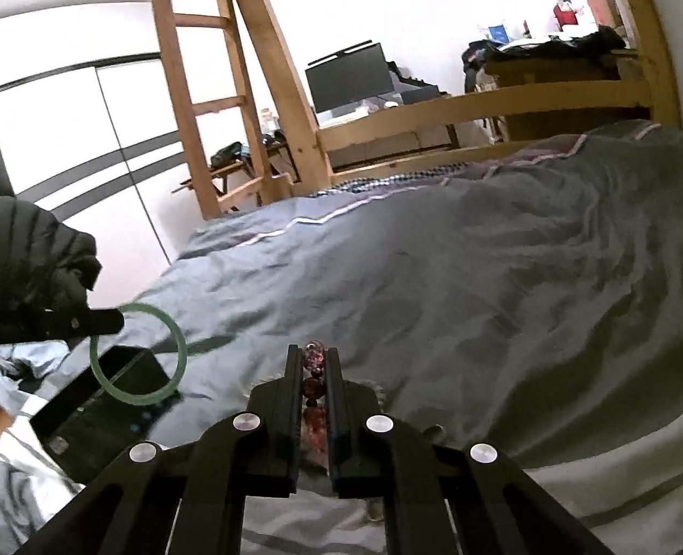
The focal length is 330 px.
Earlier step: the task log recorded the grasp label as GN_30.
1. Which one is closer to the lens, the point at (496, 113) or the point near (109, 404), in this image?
point near (109, 404)
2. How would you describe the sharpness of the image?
The image is somewhat soft and grainy, although the main objects remain recognizable.
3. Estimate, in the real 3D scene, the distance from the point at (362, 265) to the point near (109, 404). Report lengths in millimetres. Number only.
353
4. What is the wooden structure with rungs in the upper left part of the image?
A wooden ladder
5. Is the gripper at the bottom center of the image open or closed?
Nearly closed
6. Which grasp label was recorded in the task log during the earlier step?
GN_30
